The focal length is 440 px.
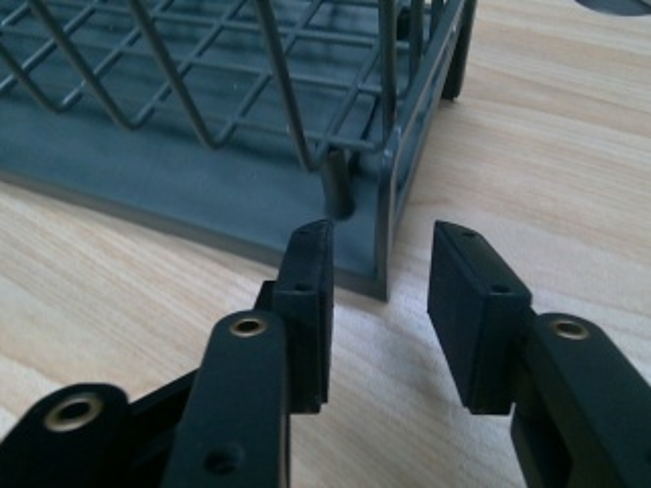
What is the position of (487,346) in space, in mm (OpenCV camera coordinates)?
(27, 17, 74)

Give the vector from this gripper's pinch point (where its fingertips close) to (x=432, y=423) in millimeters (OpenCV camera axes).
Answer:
(14, 41, 3)

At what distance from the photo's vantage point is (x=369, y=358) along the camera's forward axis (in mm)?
127

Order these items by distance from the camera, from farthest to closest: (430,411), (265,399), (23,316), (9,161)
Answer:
(9,161)
(23,316)
(430,411)
(265,399)

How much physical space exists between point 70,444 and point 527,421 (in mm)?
64

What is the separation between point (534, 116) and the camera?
0.166m

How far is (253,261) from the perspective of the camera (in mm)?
144

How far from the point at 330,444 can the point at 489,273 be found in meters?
0.068

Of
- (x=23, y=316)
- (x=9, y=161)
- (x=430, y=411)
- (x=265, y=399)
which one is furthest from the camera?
(x=9, y=161)

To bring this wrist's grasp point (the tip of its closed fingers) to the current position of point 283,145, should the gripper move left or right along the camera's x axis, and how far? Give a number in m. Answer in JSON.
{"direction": "left", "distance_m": 0.028}

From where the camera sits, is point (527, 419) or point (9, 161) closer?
point (527, 419)

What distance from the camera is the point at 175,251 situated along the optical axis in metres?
0.156

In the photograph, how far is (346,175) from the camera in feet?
0.398

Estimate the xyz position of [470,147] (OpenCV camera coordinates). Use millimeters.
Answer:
(54, -36, 162)

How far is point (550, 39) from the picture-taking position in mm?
188

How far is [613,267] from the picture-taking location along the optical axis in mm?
130

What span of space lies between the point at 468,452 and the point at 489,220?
72 mm

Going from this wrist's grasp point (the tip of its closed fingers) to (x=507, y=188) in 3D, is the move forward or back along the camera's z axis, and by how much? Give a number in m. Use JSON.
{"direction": "forward", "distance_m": 0.038}

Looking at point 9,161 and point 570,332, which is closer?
point 570,332

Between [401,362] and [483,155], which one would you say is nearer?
[401,362]

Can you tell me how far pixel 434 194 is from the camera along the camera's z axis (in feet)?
0.502

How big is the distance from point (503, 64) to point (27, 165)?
19.4 centimetres

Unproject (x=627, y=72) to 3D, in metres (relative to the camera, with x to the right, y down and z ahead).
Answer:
(0.123, -0.070, 0.172)

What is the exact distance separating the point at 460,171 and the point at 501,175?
1.4 cm

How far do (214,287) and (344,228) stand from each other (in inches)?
1.93

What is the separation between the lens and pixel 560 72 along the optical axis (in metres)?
0.177

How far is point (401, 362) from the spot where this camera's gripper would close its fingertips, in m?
0.031
